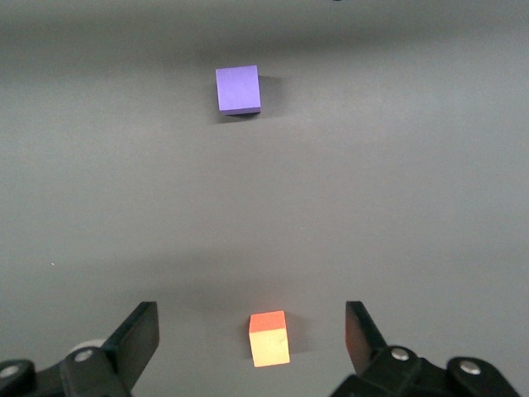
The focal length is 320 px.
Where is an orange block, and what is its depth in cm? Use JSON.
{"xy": [269, 339], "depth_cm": 52.7}
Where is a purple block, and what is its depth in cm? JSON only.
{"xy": [237, 83], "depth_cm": 46.8}
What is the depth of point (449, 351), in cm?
58.7
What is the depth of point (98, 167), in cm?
54.8
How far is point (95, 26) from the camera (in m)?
0.516
